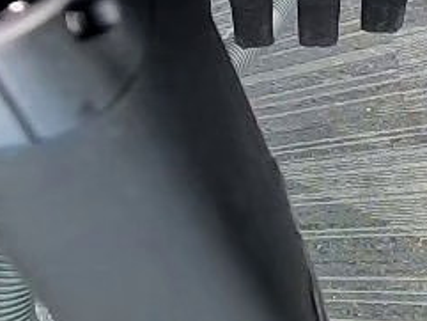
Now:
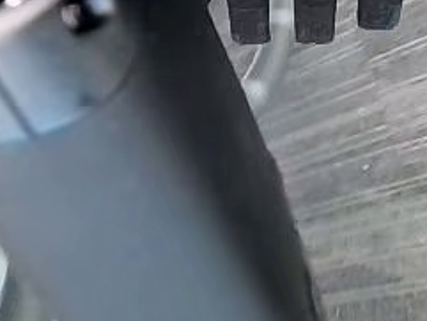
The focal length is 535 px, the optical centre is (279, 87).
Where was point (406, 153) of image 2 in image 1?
[412, 100]
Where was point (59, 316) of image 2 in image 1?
on the gripper
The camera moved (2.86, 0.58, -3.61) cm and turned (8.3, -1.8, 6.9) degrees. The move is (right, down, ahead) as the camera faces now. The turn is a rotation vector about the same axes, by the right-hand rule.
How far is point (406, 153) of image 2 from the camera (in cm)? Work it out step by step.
Same point in image 1: (412, 100)
Lens distortion: small
Corrected for the turn = (412, 100) rotated by (-8.3, 1.8, -6.9) degrees = (437, 161)
Parallax in x = 437 - 406 = 31 px
Pixels from centre = 437 - 279 = 158 px
Depth = (focal length × move right - pixels from centre × move ahead) / parallax = (535 × 2.86 - 158 × (-3.61)) / 31 = (1530.1 - (-570.38)) / 31 = 2100.48 / 31 = 67.8 cm
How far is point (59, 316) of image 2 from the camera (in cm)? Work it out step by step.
Same point in image 1: it moves with the camera, so can't triangulate
Depth by eye ≈ 6.2 cm
